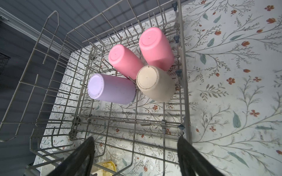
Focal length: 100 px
Along the approach axis only, how far from the fingertips to the beige cup at column 154, row 83? No need to be exact.
That'd be 11 centimetres.
do i go right to grab the beige cup at column 154, row 83?
yes
Where's the lilac cup at column 109, row 88 relative to the claw, left or right?
It's left for the lilac cup at column 109, row 88.
How far from the camera would you say the lilac cup at column 109, row 88 is? No need to be exact.
24 centimetres from the camera.
